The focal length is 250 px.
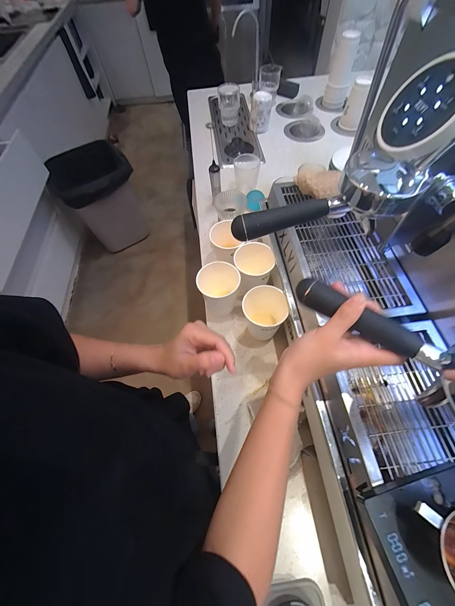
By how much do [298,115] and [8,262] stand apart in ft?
5.951

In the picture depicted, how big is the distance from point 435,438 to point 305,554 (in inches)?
10.39

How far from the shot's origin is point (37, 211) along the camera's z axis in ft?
4.649

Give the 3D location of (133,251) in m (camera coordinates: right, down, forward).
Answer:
(-0.638, -0.353, 1.667)

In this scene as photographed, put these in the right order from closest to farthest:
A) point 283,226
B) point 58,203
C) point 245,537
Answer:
point 245,537 < point 283,226 < point 58,203

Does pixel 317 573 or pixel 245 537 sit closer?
pixel 245 537

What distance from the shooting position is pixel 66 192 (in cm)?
129.3

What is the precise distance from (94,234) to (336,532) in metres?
1.716

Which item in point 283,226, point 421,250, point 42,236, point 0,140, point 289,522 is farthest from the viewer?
point 42,236

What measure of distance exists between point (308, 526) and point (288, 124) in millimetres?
1170

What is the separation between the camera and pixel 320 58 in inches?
59.99

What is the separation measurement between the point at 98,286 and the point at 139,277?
0.276 metres

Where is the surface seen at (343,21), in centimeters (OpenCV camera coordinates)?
(66.4, -160.6, 139.9)

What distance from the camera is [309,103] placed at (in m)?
0.934

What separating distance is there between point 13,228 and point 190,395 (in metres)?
1.435

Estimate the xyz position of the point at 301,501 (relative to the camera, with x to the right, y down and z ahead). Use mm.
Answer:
(122, 327, 403)

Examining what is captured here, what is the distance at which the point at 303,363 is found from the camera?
0.244 meters

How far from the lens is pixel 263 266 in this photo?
22.51 inches

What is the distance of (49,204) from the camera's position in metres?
1.360

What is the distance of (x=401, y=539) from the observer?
0.243 metres

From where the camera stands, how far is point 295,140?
0.894m

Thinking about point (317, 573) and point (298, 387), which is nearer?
point (298, 387)

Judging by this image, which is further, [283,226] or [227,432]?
[227,432]
